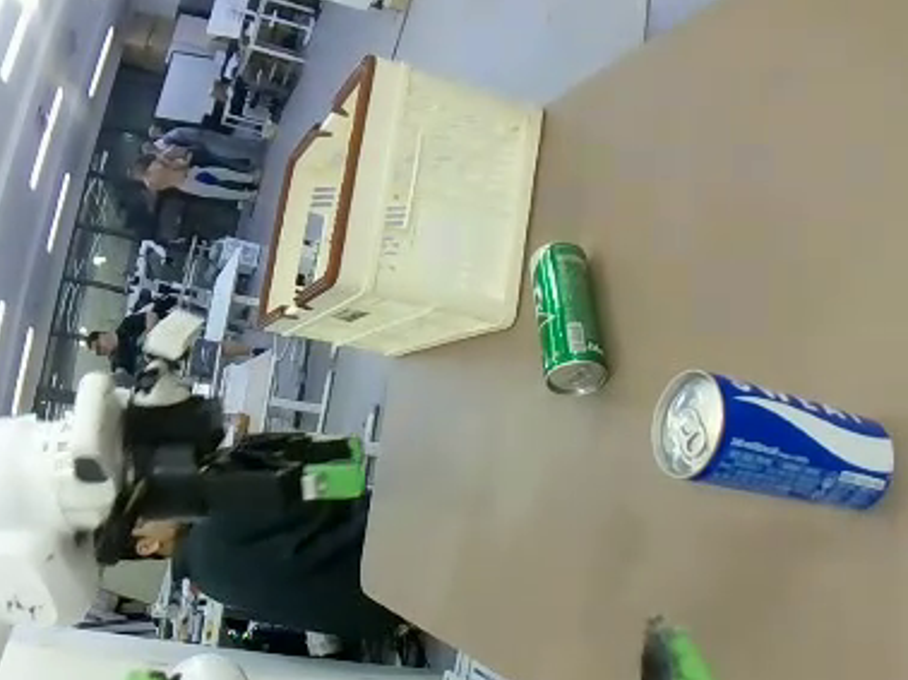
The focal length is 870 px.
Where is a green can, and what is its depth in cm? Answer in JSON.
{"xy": [575, 366], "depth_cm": 69.7}
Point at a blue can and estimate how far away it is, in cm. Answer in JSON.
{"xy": [741, 436], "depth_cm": 38.1}
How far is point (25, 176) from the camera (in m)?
4.597
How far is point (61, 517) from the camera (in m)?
0.591
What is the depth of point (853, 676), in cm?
42.2
